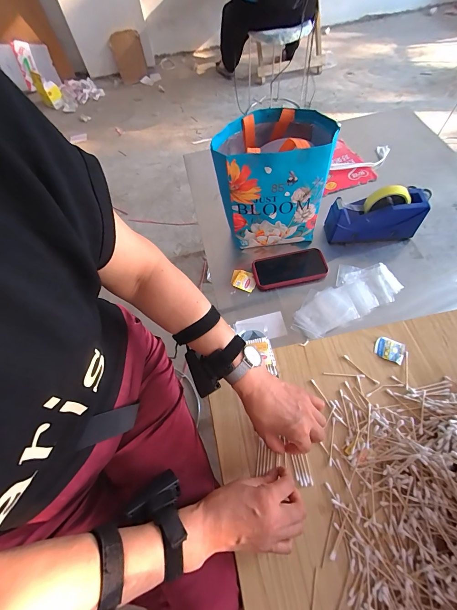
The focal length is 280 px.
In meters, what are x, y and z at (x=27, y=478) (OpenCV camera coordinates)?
(-0.177, 0.153, 0.247)

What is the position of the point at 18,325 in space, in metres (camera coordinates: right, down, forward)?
(-0.144, 0.014, 0.191)

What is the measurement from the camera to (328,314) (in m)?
0.59

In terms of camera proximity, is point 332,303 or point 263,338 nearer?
point 263,338

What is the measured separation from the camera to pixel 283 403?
1.246 ft

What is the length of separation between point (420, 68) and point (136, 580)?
3.04 metres

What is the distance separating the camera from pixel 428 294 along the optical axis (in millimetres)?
641

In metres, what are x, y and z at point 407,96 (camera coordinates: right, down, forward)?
(1.194, -1.389, 1.870)

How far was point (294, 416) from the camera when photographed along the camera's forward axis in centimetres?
37.4

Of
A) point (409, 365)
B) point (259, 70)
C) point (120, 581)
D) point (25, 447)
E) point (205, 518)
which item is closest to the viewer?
point (25, 447)

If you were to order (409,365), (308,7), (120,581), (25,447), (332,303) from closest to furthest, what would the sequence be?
(25,447) → (120,581) → (409,365) → (332,303) → (308,7)

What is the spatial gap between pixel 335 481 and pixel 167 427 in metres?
0.27

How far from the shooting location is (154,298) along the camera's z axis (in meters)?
0.38

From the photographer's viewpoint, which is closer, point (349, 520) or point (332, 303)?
point (349, 520)

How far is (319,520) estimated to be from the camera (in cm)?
40.2

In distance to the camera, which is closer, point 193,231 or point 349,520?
point 349,520

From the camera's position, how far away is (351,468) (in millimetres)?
426

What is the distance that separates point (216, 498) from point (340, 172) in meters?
0.87

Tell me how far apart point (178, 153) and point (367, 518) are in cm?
184.5

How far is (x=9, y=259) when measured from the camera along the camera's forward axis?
0.18m

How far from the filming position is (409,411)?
0.46 metres

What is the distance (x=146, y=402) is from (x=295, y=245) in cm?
52.6

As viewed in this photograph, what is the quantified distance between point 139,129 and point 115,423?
2093 mm
